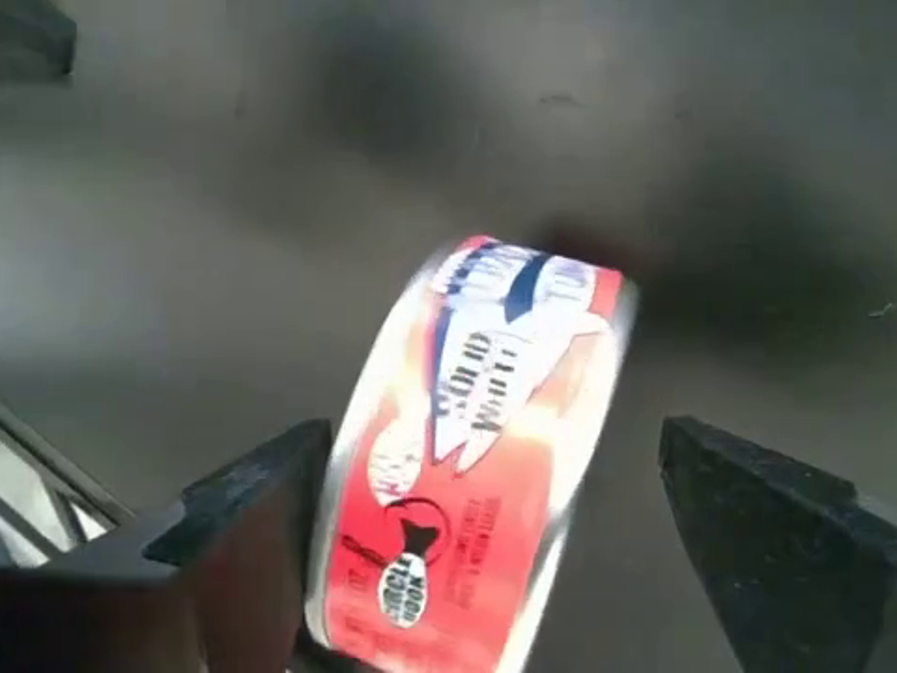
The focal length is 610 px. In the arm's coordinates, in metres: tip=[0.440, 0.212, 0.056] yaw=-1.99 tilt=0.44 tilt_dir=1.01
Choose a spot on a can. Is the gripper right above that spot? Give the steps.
Can: at (475, 417)
Where the gripper would land: (503, 440)
Offset right in the picture ≈ 0.001 m
Offset up in the picture ≈ 0.012 m
Picture right, in the arm's axes = (cos(yaw), sin(yaw)) = (cos(-1.99), sin(-1.99)) = (-0.407, -0.913)
Picture up, in the arm's axes = (-sin(yaw), cos(yaw)) = (0.913, -0.407)
Move = offset right × picture right + offset up × picture up = 0.001 × (-0.407, -0.913) + 0.012 × (0.913, -0.407) = (0.011, -0.006) m
New position = tip + move = (0.440, 0.212) + (0.011, -0.006) = (0.451, 0.206) m
Length of the move = √(0.011² + (-0.006)²) = 0.013 m
Lined up (within 0.02 m)? 0.013 < 0.02, so yes
